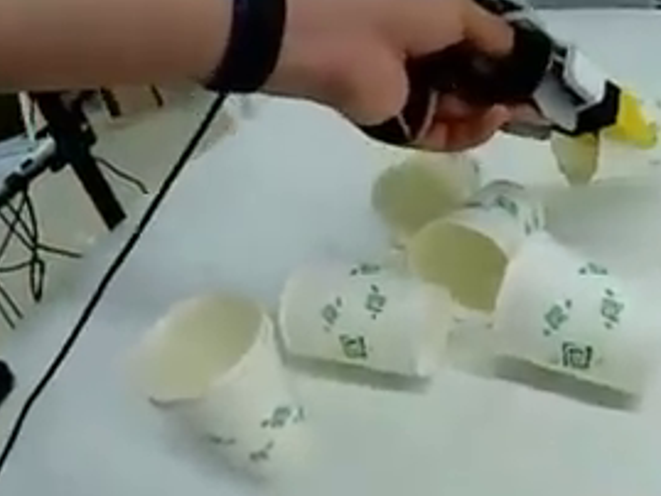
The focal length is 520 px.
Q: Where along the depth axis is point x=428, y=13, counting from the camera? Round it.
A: 23cm
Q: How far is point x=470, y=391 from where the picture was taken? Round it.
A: 27cm
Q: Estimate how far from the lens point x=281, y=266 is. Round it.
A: 43cm
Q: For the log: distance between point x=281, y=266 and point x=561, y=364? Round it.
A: 26cm
